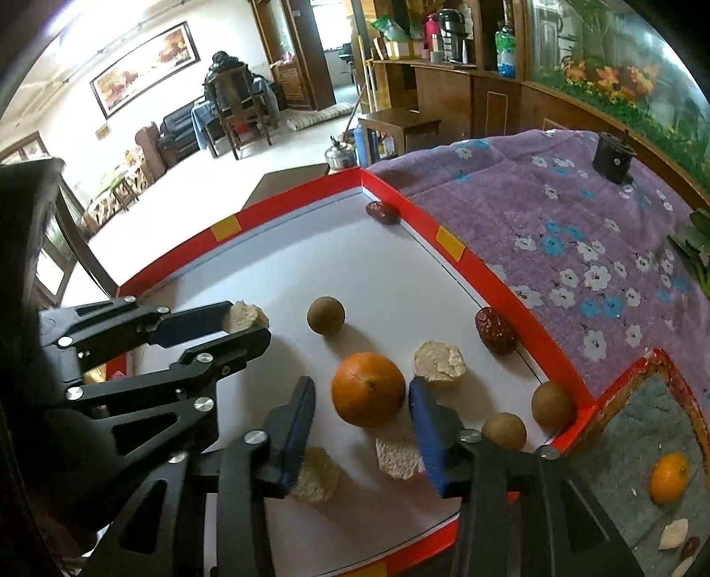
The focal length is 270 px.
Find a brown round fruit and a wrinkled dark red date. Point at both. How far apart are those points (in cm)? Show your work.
Brown round fruit: at (326, 315), depth ≈ 14.4 cm
Wrinkled dark red date: at (495, 329), depth ≈ 13.7 cm
Offset across the image ≈ 9.3 cm
Depth offset = 14.4 - 13.7 = 0.7 cm
Distance = sqrt(offset across the image^2 + depth offset^2) = sqrt(9.3^2 + 0.7^2) = 9.3 cm
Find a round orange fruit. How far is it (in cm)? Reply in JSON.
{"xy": [368, 389], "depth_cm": 10.4}
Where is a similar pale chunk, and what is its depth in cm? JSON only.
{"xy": [439, 361], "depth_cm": 13.0}
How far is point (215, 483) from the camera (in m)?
0.060
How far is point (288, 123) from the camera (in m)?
2.559
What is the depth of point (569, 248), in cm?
17.5
